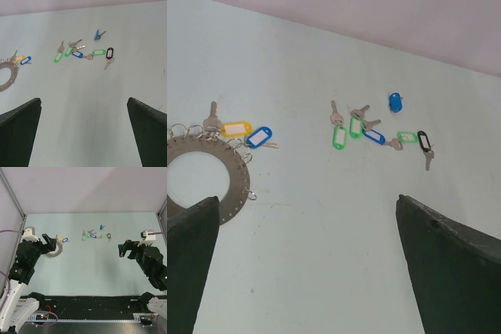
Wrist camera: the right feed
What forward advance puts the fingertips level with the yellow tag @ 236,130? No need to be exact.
Roughly 258 millimetres
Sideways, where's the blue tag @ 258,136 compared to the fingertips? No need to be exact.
79 millimetres left
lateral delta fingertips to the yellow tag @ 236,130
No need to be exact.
112 millimetres left
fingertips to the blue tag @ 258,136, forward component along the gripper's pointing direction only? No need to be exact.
Roughly 256 millimetres
